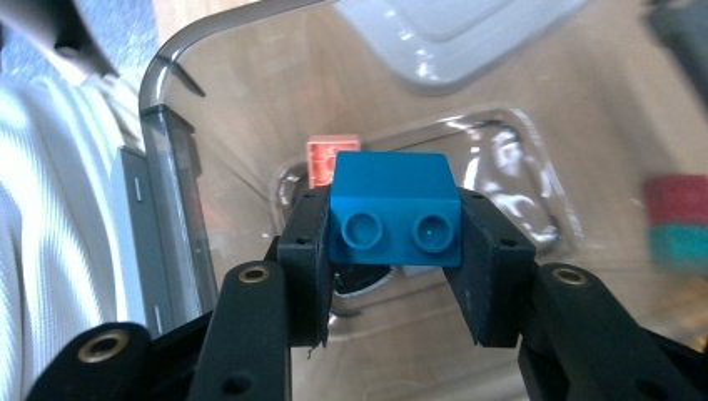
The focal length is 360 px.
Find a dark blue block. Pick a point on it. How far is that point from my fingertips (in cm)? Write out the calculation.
Where the fingertips would meet: pixel (382, 221), depth ≈ 11.2 cm
Dark blue block: pixel (394, 196), depth ≈ 9.5 cm
Ahead = object depth − fingertip depth = 9.5 − 11.2 = -1.7 cm
Right of the fingertips ≈ 0.2 cm
Down from the fingertips ≈ -0.7 cm
Total distance = √(ahead² + right² + down²) = √((-1.7)² + 0.2² + (-0.7)²) = 1.8 cm
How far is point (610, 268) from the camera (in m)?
0.244
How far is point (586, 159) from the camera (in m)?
0.263
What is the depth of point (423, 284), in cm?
24.2
